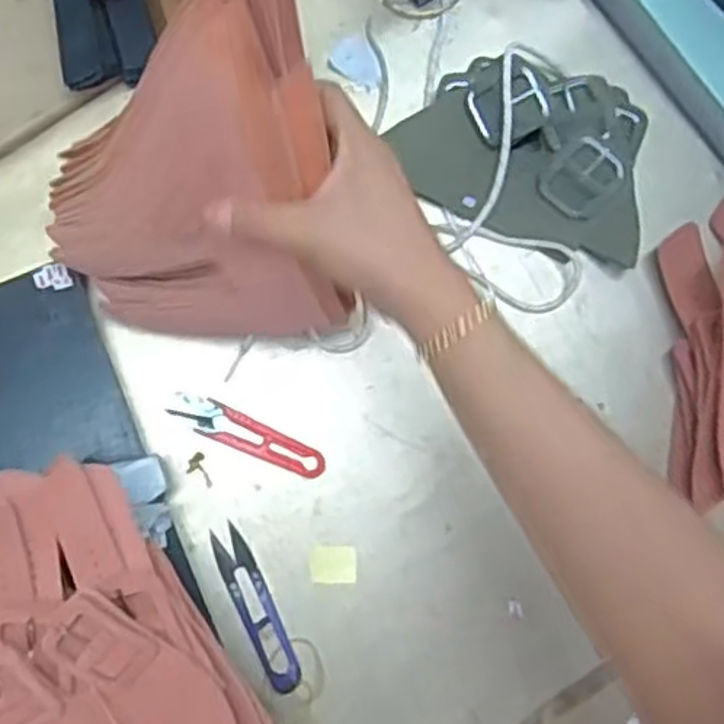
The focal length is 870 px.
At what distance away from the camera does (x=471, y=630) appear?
556mm

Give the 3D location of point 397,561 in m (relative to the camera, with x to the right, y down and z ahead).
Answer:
(0.020, 0.120, 0.556)

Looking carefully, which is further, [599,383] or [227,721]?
[599,383]

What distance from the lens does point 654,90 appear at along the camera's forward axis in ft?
1.933

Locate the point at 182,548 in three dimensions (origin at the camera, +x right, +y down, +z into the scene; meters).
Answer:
(-0.109, 0.111, 0.528)

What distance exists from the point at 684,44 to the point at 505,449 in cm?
32.6

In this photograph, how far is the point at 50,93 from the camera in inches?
21.56

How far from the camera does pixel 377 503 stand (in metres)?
0.559

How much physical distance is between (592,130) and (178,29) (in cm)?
27.9

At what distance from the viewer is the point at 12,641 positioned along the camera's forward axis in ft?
1.508

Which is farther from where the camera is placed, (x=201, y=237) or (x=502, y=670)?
(x=502, y=670)

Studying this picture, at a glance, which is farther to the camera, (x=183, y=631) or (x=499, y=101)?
(x=499, y=101)

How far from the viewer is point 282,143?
398 mm

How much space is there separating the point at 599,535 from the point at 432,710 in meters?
0.210

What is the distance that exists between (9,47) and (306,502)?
362 millimetres

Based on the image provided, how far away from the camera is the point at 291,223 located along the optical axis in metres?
0.412

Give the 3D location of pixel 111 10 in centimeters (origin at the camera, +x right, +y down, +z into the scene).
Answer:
(-16.6, -23.3, 54.0)

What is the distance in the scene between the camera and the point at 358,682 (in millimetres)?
546

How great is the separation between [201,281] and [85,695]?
0.758ft

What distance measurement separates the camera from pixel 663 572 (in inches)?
15.05

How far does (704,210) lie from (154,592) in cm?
42.1
